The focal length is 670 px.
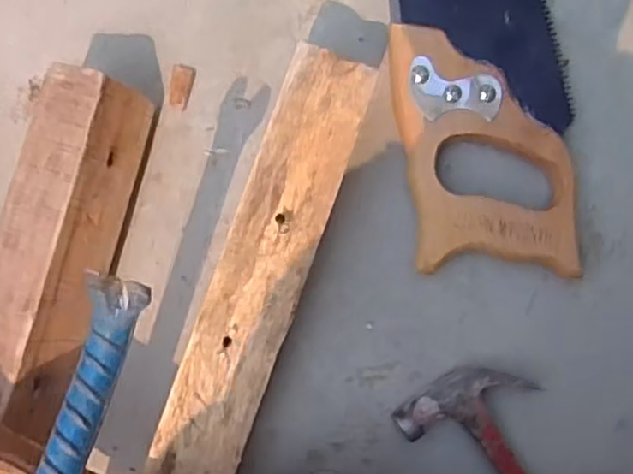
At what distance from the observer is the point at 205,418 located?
1.380 feet

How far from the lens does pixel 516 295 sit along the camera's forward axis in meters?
0.484

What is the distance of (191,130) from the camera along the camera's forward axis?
0.490 m

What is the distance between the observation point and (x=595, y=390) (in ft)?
1.578

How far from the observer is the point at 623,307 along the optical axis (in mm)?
484

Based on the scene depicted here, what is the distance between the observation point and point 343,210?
48.8 cm

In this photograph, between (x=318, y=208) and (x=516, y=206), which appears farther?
(x=516, y=206)

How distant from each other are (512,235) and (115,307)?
26.9 centimetres

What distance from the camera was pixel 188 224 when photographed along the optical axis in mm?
487

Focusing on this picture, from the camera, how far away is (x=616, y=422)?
1.574 ft

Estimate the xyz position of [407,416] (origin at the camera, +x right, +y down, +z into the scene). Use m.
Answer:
(0.064, 0.125, 0.457)

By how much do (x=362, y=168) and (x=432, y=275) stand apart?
0.299 feet

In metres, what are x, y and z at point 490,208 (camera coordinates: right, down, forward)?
(0.123, -0.020, 0.464)

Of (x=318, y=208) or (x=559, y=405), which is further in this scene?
(x=559, y=405)

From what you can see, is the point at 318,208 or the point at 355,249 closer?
the point at 318,208

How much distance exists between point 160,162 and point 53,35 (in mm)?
106

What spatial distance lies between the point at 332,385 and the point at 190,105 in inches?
8.61

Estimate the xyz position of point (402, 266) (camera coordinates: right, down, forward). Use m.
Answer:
(0.063, 0.022, 0.485)

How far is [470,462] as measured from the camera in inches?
18.81

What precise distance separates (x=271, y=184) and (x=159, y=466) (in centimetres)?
18.5

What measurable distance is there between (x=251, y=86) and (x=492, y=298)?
22.9 centimetres
